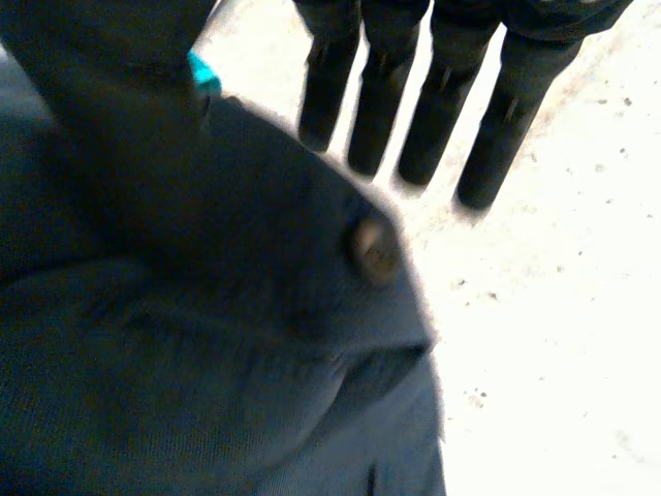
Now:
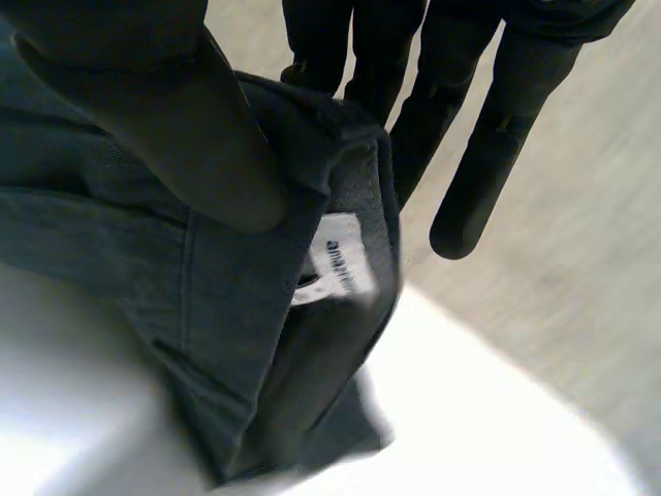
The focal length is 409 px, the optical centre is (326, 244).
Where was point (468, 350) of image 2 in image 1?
out of view
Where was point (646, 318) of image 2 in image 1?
out of view
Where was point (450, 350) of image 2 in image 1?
out of view
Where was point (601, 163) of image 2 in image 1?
out of view
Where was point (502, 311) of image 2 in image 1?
out of view
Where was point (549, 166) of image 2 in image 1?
out of view
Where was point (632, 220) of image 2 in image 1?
out of view
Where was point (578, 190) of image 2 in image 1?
out of view
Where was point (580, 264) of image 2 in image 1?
out of view
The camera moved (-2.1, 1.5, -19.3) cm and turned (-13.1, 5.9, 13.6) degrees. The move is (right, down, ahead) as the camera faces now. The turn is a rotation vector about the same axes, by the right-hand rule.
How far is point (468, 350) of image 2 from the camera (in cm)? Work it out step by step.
In image 1: out of view, so can't triangulate
Depth by eye ≈ 65.4 cm
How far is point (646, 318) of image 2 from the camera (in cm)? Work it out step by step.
In image 1: out of view, so can't triangulate
Depth by eye ≈ 61.7 cm
